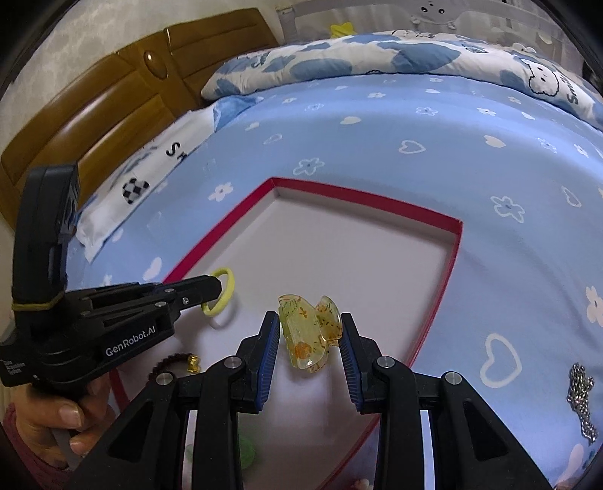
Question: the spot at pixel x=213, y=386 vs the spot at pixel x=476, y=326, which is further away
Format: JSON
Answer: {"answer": "spot at pixel x=476, y=326"}

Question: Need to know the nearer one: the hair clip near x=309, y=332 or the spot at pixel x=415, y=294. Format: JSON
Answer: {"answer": "hair clip near x=309, y=332"}

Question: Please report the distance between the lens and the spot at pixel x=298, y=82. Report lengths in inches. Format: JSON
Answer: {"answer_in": 25.8}

